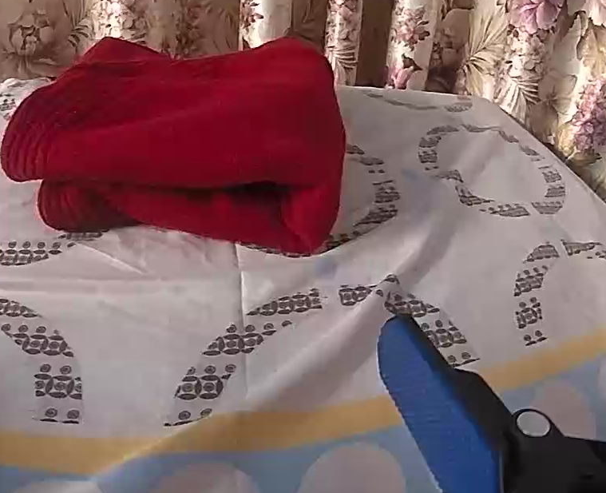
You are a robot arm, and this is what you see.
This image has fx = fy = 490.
(1) Between the surface at [69, 95] and the surface at [537, 118], which is further from where the shot was taken?
Solution: surface at [537, 118]
(2) Quick one: depth of the surface at [114, 407], in cm? Roughly is fine.
Solution: 20
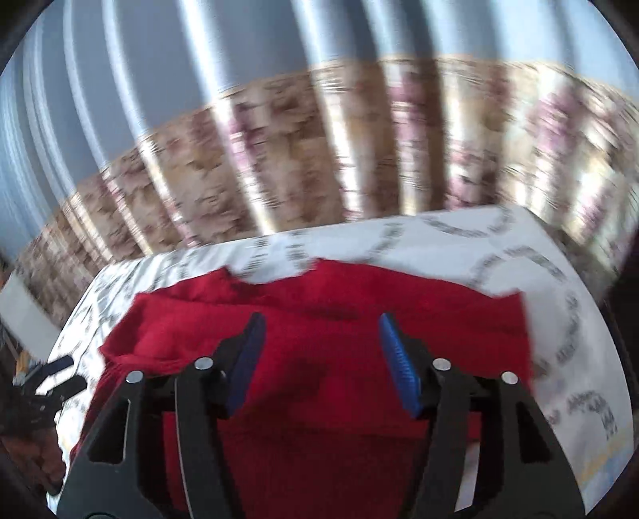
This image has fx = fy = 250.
(3) Between the surface at [457, 193] and the surface at [501, 238], which is further from where the shot was taken?
Solution: surface at [457, 193]
(4) Quick one: depth of the surface at [460, 200], in cm? Roughly is fine.
Solution: 42
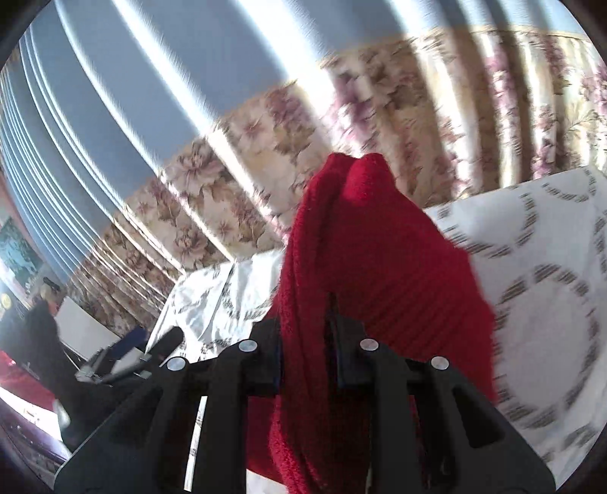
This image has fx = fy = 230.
(5) Between the surface at [313, 323] and the surface at [347, 362], which is further from where the shot was taken?
Solution: surface at [313, 323]
(6) Quick one: depth of the surface at [124, 343], in cm? Roughly is fine.
Solution: 20
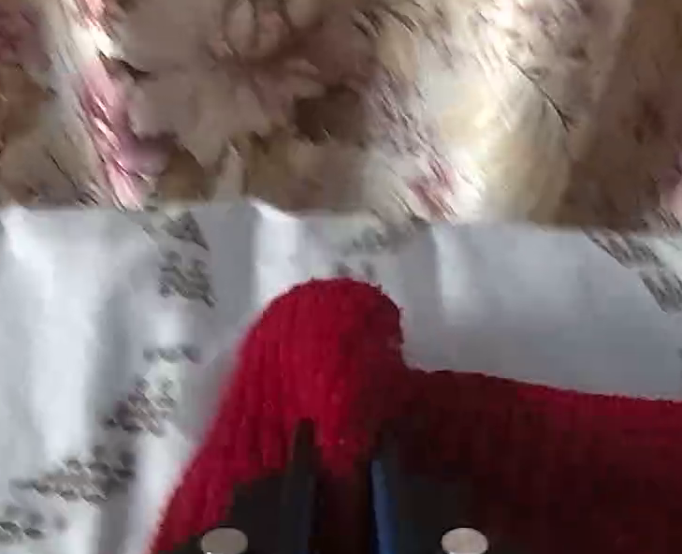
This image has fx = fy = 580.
(7) Between the surface at [312, 521] and the surface at [94, 478], which is further from where the shot was taken?
Solution: surface at [94, 478]
(8) Quick one: depth of the surface at [121, 186], in cm? Roughly is fine.
Solution: 37
